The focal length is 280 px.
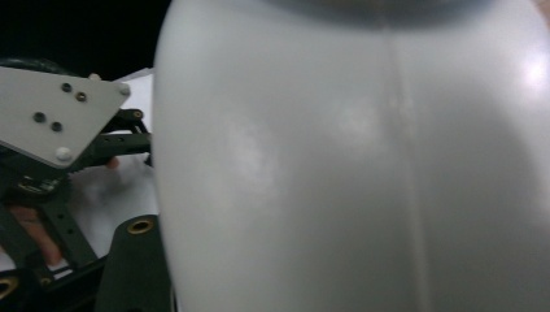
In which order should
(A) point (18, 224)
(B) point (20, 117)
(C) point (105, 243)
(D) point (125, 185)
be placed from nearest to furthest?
(B) point (20, 117), (A) point (18, 224), (C) point (105, 243), (D) point (125, 185)

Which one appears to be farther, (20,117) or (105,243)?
(105,243)

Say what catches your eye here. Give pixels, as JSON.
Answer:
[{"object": "white wall", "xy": [350, 161]}]

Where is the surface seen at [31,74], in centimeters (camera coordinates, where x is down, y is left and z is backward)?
(-4.0, 12.0, -13.9)

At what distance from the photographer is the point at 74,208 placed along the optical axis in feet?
0.79

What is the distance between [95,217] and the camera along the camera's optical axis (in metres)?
0.24

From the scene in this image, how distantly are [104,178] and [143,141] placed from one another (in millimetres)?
69

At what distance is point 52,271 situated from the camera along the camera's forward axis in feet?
0.52

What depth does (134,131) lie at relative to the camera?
231mm

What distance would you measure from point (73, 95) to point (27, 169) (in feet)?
0.16

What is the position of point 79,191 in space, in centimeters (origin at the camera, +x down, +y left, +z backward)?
(3.2, 17.4, -25.1)

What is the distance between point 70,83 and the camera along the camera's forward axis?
0.496ft

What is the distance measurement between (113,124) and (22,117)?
0.305 feet

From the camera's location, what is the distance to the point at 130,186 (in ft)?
0.83

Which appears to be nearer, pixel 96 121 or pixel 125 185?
pixel 96 121

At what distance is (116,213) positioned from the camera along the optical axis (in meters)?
0.24

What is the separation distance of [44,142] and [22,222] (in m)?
0.06

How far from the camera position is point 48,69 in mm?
163
